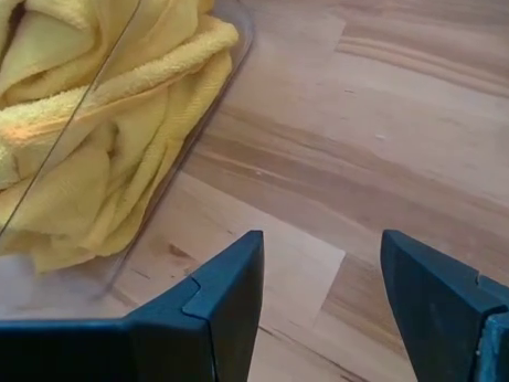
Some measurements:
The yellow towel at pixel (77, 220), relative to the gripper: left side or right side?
Left for the yellow towel at pixel (77, 220).
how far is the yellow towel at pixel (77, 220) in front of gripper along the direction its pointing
About 9.4 centimetres along the axis.
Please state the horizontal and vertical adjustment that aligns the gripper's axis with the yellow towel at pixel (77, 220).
It's 13.8 centimetres to the left and 3.8 centimetres down.
